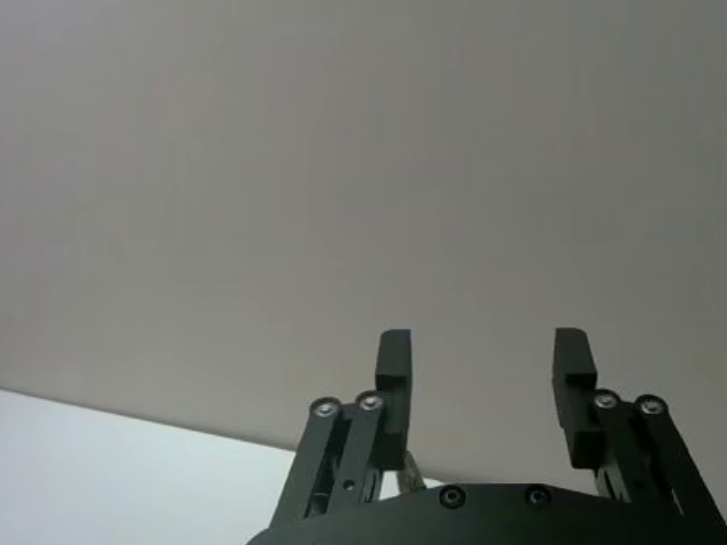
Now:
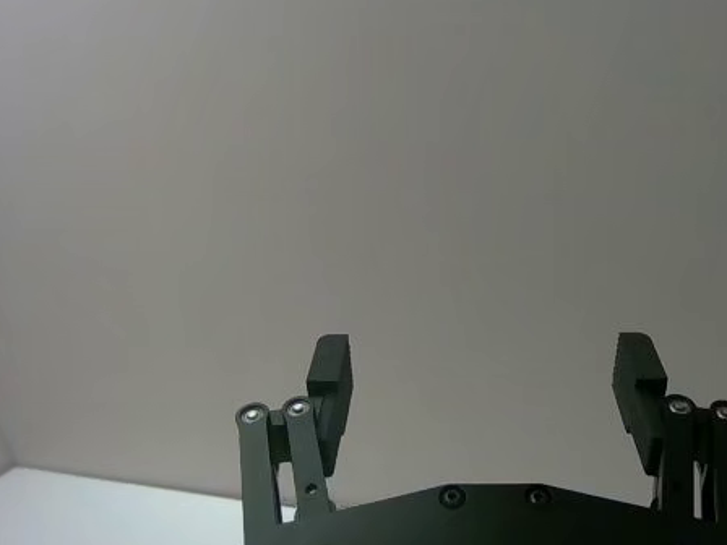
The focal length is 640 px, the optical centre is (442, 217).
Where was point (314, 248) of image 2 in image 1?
[307, 175]
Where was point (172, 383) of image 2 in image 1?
[148, 311]
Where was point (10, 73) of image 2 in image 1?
out of view
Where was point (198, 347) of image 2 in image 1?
[177, 275]
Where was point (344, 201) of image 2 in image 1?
[344, 125]
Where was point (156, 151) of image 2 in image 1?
[139, 59]
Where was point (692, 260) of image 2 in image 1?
[726, 211]
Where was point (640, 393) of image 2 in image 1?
on the gripper
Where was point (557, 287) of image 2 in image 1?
[572, 233]
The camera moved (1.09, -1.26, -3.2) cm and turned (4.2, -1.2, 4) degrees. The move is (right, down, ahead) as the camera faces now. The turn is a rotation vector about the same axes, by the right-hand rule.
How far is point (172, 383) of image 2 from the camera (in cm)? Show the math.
Same point in image 1: (148, 311)
Lens distortion: small
With the camera's turn undone = (148, 311) rotated by (-4.2, 1.2, -4) degrees = (169, 378)
Shift in y = 378 − 383 = -5 px, too small to triangulate
Estimated depth ≈ 57.4 cm
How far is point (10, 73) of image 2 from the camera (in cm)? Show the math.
Same point in image 1: out of view, so can't triangulate
Estimated depth ≈ 54.4 cm
